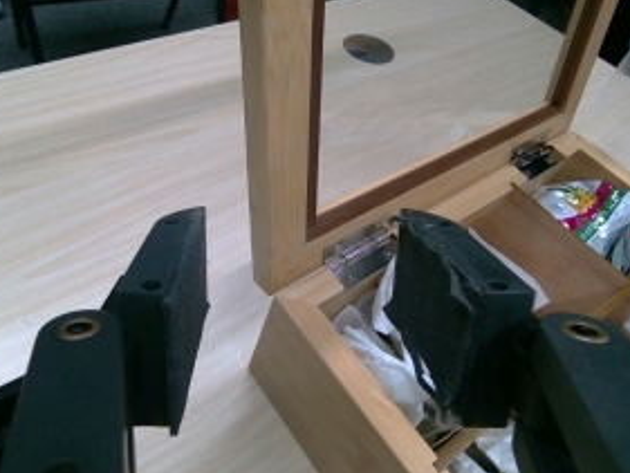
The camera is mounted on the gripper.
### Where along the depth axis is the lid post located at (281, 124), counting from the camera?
The camera is 15.1 cm from the lid post located at (281, 124).

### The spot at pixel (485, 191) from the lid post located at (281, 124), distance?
Roughly 14.4 cm.

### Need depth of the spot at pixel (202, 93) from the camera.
I'd estimate 36.8 cm.

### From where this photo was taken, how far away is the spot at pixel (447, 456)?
I'd estimate 17.0 cm.

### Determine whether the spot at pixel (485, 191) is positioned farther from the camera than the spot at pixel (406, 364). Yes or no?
Yes

